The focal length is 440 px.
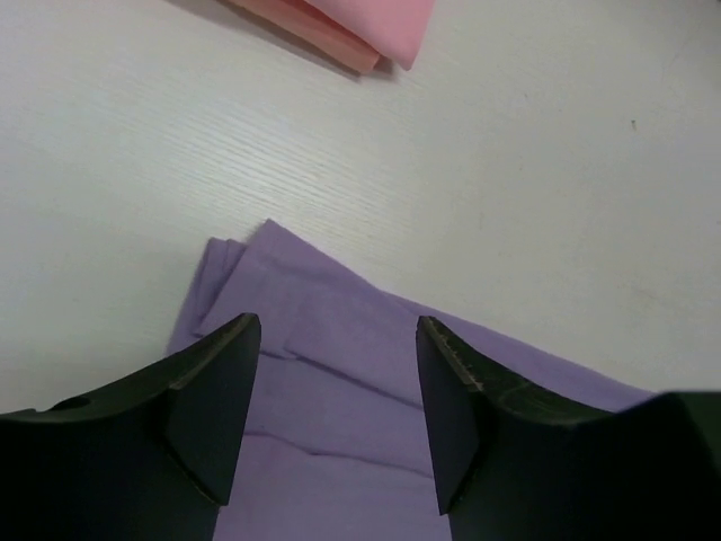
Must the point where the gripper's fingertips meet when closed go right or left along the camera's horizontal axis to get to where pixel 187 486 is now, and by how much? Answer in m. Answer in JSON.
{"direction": "left", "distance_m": 0.027}

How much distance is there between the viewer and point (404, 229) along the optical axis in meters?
0.322

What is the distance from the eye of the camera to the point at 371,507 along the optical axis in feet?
1.035

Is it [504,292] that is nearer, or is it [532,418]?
[532,418]

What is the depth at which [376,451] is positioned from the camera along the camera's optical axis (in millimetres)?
316

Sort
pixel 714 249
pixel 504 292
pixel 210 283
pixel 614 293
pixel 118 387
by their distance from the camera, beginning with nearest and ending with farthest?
pixel 118 387, pixel 210 283, pixel 504 292, pixel 614 293, pixel 714 249

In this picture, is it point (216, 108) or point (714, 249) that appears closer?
point (216, 108)

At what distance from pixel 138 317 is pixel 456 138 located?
25.5cm

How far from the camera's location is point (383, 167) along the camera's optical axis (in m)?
0.316

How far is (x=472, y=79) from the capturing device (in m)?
0.340

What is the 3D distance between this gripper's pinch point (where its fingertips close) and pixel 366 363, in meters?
0.170

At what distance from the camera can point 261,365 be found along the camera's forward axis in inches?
11.31

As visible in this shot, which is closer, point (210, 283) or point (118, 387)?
point (118, 387)

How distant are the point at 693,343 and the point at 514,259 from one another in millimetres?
238

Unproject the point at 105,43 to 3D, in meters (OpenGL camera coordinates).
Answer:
(-0.142, 0.134, -0.253)

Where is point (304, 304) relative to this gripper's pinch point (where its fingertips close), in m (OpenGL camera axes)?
(-0.026, -0.003, -0.147)

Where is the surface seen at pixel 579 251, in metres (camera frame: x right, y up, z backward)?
(0.198, 0.020, -0.382)

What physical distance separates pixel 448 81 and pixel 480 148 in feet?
0.182

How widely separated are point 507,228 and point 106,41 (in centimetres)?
30.2

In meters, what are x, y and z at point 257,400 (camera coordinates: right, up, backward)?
(-0.061, -0.082, -0.286)

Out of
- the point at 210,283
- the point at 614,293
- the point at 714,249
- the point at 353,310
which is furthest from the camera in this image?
the point at 714,249

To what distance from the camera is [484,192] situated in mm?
346

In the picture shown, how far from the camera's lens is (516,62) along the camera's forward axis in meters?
0.354

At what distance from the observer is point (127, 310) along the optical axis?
259 millimetres

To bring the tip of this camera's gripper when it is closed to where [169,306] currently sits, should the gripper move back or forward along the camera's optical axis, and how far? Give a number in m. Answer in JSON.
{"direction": "forward", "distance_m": 0.118}

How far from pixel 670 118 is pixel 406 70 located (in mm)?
291

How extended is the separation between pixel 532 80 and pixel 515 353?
0.224m
